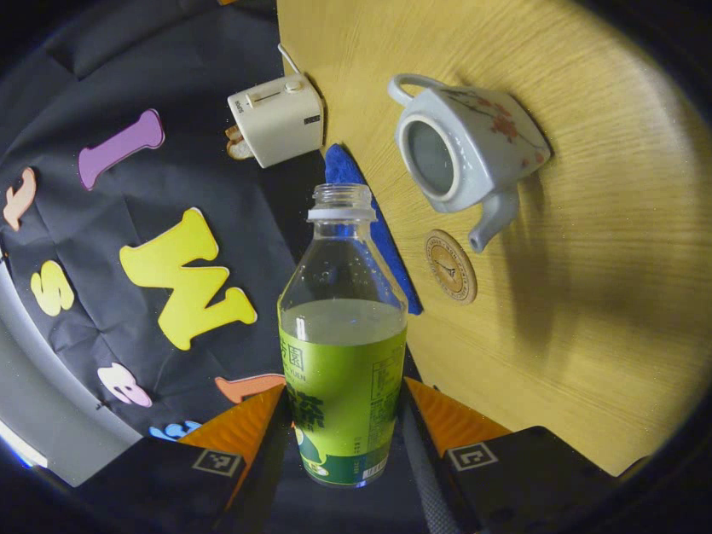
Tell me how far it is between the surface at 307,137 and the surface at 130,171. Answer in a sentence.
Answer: The distance from the surface at 307,137 to the surface at 130,171 is 0.487 meters.
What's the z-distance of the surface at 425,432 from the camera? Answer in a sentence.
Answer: The z-distance from the camera to the surface at 425,432 is 0.081 meters.
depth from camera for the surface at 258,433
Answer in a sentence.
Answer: Looking through the camera, the surface at 258,433 is about 0.080 meters away.
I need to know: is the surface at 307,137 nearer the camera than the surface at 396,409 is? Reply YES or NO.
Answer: NO
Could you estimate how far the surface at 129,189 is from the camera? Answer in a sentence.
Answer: Relative to the camera, the surface at 129,189 sits at a depth of 0.493 meters.
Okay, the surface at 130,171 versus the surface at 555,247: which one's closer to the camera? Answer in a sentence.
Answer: Between the surface at 130,171 and the surface at 555,247, the lens is nearest to the surface at 555,247.
